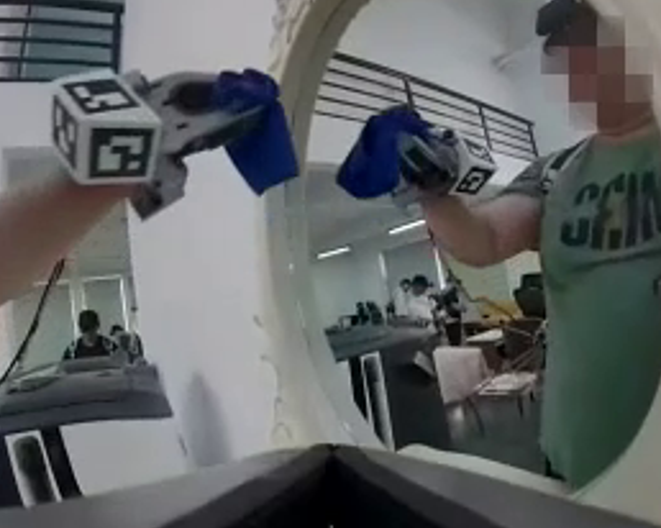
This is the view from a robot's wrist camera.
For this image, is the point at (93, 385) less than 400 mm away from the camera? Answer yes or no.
no
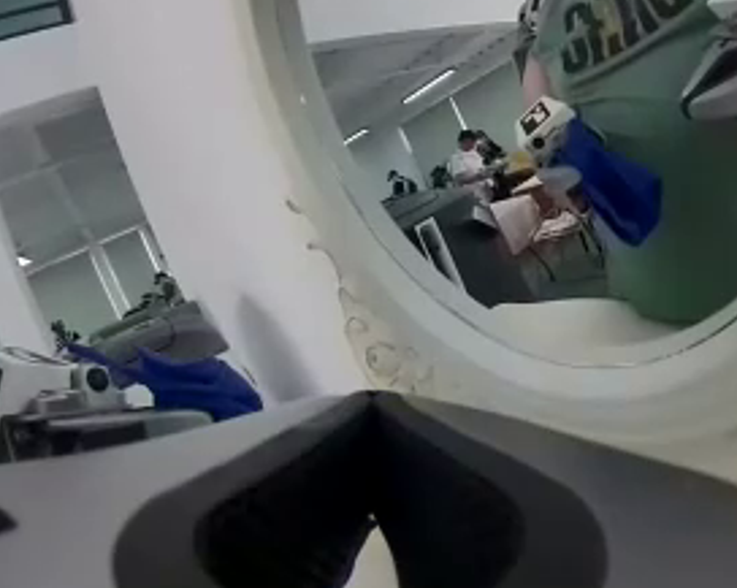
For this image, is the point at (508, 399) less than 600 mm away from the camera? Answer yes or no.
yes
